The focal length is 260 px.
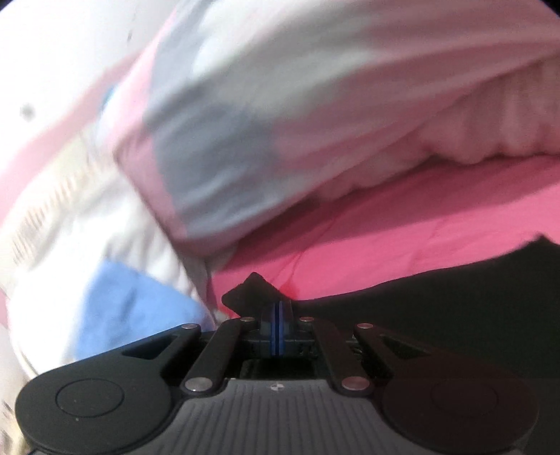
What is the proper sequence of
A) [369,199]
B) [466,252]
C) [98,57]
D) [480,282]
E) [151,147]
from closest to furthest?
[480,282] < [466,252] < [151,147] < [369,199] < [98,57]

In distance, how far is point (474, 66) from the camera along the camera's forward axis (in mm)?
133

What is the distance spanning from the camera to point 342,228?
29.2 centimetres

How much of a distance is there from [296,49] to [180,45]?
100 millimetres

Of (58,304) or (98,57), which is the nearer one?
(58,304)

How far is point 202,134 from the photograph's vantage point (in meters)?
0.210

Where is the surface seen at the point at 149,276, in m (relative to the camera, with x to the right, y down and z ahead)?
(-0.136, 0.049, 0.256)

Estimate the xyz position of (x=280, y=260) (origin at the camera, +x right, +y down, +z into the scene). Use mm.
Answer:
(1, 39, 316)

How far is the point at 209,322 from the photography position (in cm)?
25.9

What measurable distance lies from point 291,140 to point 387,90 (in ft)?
0.272

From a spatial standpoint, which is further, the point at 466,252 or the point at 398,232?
the point at 398,232

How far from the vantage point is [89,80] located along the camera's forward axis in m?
0.813

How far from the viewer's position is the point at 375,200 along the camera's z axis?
288mm

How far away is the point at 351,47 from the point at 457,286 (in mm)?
183

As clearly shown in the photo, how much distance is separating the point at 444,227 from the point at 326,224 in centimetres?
13.4

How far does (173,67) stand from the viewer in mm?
180

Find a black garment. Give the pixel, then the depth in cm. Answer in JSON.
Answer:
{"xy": [440, 301], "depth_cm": 17.1}

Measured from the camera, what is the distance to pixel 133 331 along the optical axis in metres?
0.210

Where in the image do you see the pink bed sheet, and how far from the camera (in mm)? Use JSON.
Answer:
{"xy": [405, 229], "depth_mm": 241}
